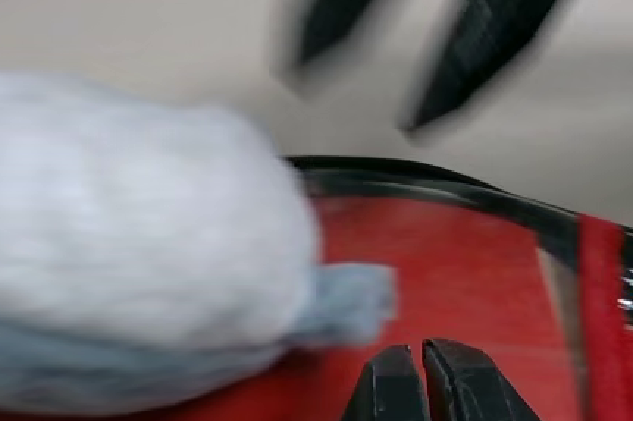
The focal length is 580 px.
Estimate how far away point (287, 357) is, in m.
0.136
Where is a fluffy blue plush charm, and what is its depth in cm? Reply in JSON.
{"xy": [106, 250], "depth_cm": 9.4}
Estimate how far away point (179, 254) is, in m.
0.100
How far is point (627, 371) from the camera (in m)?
0.140
